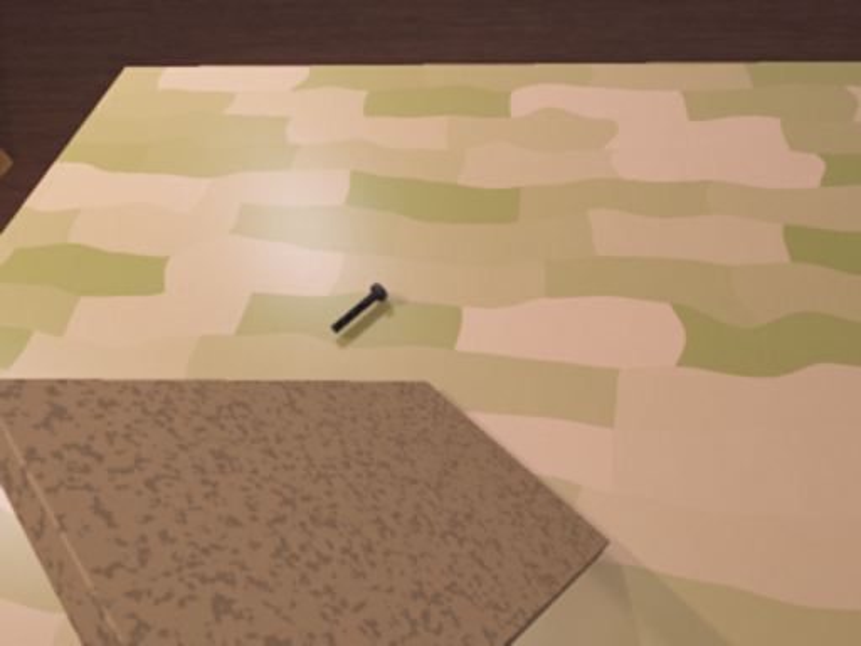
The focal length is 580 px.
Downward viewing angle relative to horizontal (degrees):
54°
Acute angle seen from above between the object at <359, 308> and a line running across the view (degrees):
46°
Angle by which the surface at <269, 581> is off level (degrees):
52°
